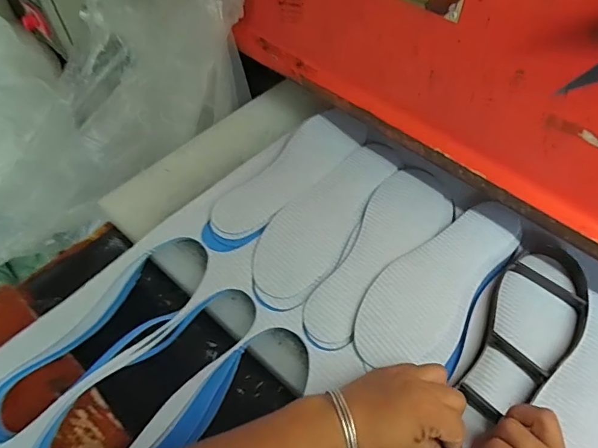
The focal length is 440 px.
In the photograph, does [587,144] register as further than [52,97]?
No

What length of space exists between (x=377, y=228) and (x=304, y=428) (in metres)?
0.263

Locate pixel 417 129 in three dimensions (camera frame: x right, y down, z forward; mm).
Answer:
(144, -115, 532)

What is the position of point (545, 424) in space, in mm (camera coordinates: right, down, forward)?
(200, 164, 350)

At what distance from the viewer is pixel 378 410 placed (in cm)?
35.2

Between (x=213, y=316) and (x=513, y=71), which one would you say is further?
(x=213, y=316)

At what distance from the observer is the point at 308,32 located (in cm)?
56.7

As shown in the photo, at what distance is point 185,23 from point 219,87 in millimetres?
96

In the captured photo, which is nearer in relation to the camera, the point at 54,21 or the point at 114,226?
the point at 114,226

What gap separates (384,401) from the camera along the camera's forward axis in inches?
14.10

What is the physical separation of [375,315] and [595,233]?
0.243 metres

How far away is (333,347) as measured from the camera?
0.458 meters

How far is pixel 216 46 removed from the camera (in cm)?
60.7

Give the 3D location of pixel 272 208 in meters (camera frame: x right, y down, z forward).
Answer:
(-0.032, -0.020, 0.556)

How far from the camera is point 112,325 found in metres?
0.530

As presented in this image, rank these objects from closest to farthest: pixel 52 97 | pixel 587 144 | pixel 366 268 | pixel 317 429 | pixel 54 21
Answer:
pixel 317 429 → pixel 587 144 → pixel 366 268 → pixel 52 97 → pixel 54 21

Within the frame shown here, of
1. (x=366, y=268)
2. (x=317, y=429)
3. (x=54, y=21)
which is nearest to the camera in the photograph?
(x=317, y=429)

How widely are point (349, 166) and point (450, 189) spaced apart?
13.5 cm

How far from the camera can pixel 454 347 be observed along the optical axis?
1.488 ft

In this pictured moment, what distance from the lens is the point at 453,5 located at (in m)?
0.421

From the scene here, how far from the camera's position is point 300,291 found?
1.634ft

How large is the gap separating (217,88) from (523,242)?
1.533 feet

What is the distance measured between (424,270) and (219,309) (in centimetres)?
23.8
